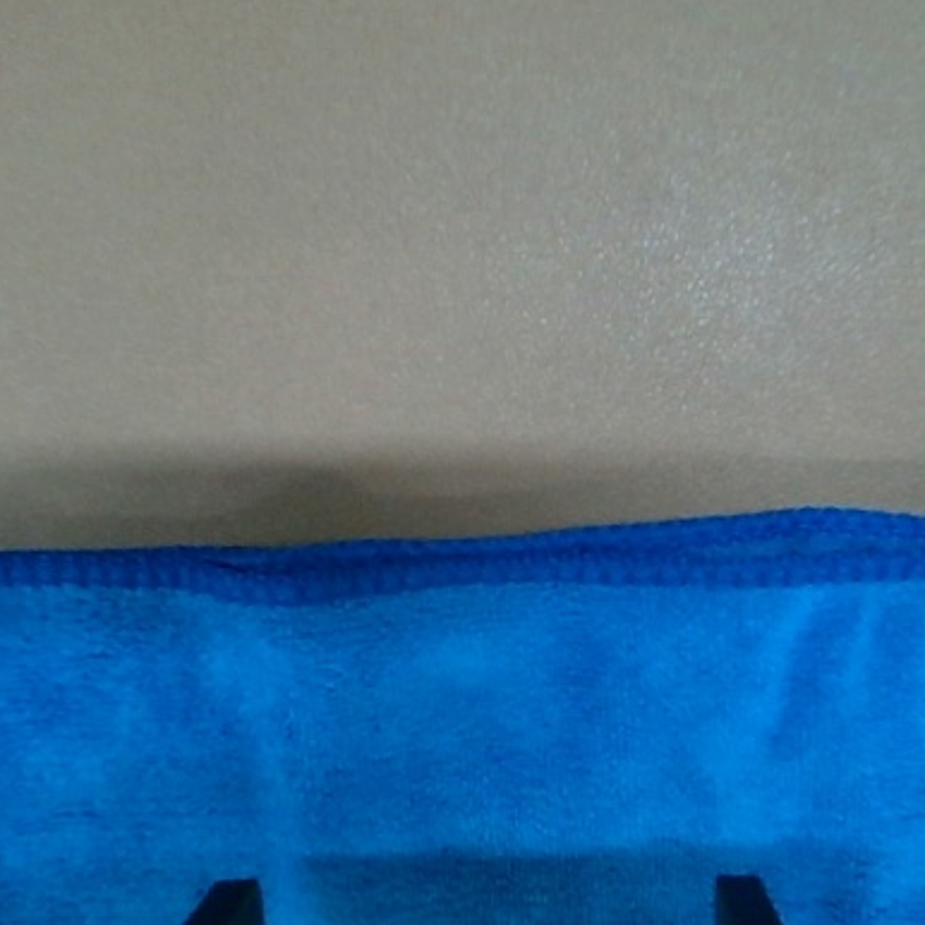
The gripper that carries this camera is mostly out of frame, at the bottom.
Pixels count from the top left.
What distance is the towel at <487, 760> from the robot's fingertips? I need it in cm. ~3.0 centimetres
